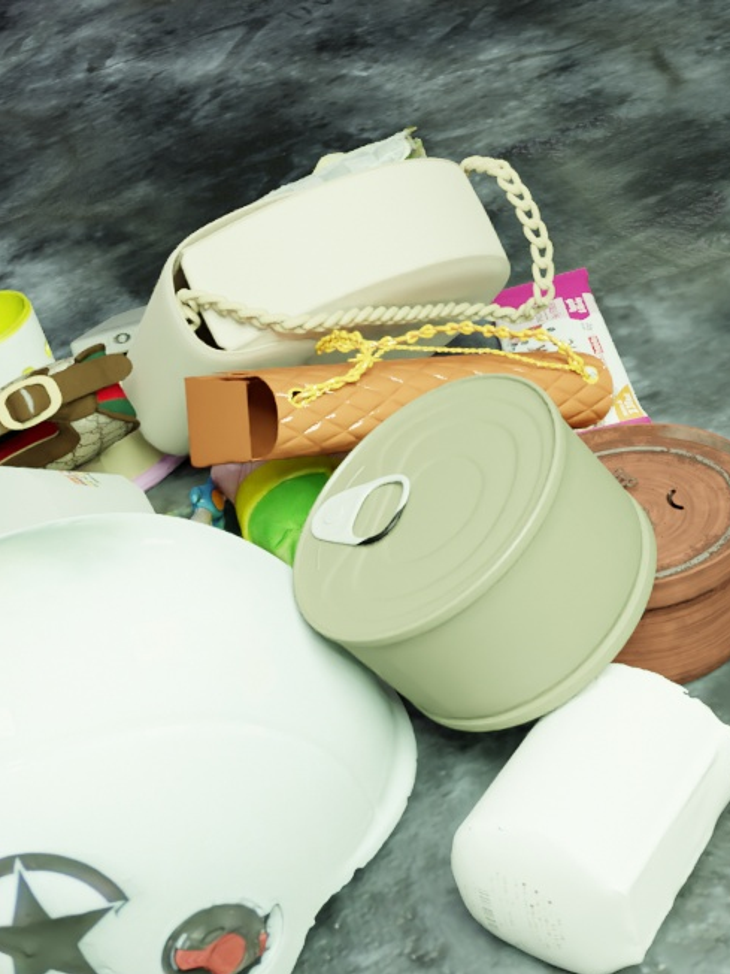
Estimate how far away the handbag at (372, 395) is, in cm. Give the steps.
Endpoints: (188, 420), (610, 376)
True size: about 20.2 cm
Size in the image = sqrt((610 - 188)^2 + (420 - 376)^2) = 424 px
Focal length: about 1370 px
Depth = focal length * true size / size in the image = 1370 * 20.2 / 424 = 65.3 cm
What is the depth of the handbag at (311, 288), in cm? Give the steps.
Endpoints: (123, 384), (539, 217)
True size: about 25.3 cm
Size in the image = sqrt((539 - 123)^2 + (384 - 217)^2) = 448 px
Depth = focal length * true size / size in the image = 1370 * 25.3 / 448 = 77.4 cm
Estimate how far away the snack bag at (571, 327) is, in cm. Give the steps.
Endpoints: (557, 275), (619, 423)
True size: about 9.7 cm
Size in the image = sqrt((619 - 557)^2 + (423 - 275)^2) = 160 px
Depth = focal length * true size / size in the image = 1370 * 9.7 / 160 = 83.1 cm
